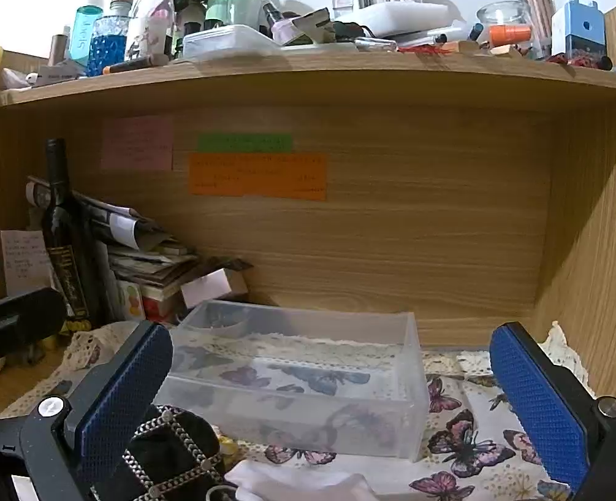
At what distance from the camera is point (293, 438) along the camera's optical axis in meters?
0.313

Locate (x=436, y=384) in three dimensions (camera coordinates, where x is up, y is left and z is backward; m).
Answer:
(-0.154, -0.142, -0.392)

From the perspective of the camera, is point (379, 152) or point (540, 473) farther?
point (379, 152)

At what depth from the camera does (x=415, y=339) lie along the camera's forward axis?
0.367m

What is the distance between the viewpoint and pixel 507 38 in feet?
0.856

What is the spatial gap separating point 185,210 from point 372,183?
0.925 ft

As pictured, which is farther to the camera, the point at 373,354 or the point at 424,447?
the point at 373,354

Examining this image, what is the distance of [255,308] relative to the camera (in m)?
0.447

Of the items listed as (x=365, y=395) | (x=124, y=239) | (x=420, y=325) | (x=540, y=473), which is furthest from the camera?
(x=420, y=325)

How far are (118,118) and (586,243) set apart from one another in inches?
26.97

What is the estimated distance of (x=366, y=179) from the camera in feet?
1.620

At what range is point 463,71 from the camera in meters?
0.248

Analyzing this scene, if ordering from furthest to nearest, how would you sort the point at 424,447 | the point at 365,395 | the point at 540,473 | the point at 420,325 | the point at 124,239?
1. the point at 420,325
2. the point at 124,239
3. the point at 365,395
4. the point at 424,447
5. the point at 540,473

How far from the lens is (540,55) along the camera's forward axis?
0.274m

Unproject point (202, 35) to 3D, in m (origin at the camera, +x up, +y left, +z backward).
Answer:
(0.169, 0.087, -0.260)

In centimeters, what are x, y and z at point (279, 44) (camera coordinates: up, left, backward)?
(18.1, 2.7, -29.9)

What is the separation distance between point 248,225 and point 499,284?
0.373m

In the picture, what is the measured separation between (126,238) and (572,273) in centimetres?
55.7

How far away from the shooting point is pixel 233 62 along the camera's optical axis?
0.913 feet

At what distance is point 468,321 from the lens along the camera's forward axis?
0.515 metres

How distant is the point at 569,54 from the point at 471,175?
0.218 m

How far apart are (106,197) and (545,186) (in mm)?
686

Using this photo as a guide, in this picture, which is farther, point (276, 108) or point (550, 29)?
point (276, 108)
